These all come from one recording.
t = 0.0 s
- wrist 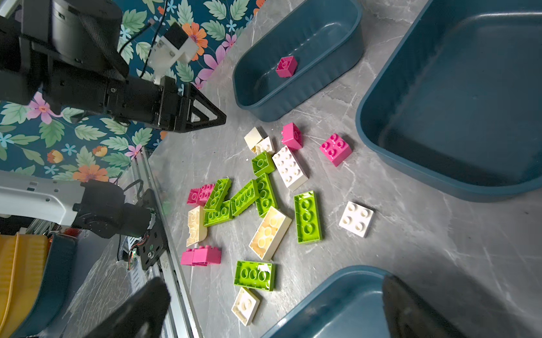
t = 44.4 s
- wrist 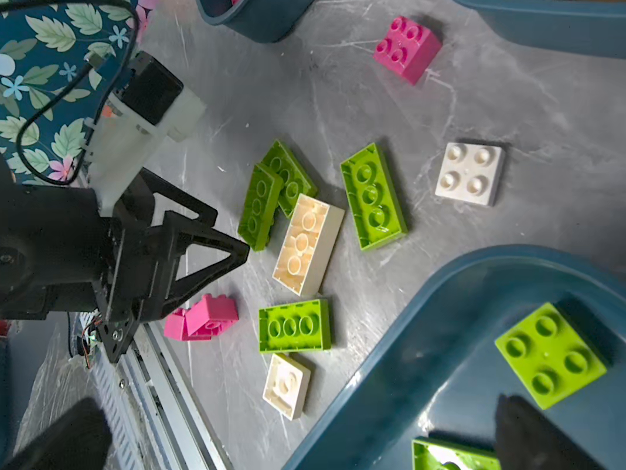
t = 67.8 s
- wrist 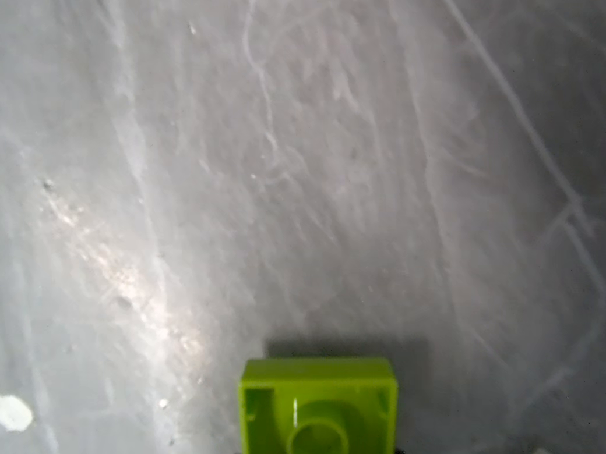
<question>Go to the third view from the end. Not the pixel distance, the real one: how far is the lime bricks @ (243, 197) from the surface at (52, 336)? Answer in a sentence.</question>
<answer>The distance separating the lime bricks @ (243, 197) and the surface at (52, 336) is roughly 26 inches.</answer>
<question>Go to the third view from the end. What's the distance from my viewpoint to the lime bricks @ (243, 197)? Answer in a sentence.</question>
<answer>From where the picture was taken, the lime bricks @ (243, 197) are about 15 inches away.</answer>
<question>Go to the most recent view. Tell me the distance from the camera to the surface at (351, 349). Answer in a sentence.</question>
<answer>From where the picture was taken, the surface at (351, 349) is about 4 inches away.</answer>
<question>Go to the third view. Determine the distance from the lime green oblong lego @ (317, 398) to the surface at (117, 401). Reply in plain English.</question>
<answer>Straight-line distance, the lime green oblong lego @ (317, 398) to the surface at (117, 401): 2 inches.</answer>
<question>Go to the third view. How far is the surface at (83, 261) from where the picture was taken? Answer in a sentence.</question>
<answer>The distance from the camera to the surface at (83, 261) is 3 inches.</answer>
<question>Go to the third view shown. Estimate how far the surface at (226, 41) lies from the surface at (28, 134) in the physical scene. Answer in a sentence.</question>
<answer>The Euclidean distance from the surface at (28, 134) to the surface at (226, 41) measures 2 inches.</answer>
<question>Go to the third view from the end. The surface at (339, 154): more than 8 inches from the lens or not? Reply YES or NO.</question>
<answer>YES</answer>
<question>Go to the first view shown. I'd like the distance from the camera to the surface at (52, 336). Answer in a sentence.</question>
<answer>Measured from the camera, the surface at (52, 336) is 22 inches away.</answer>
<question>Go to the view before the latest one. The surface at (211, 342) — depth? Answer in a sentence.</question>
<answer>The surface at (211, 342) appears at a camera distance of 15 inches.</answer>
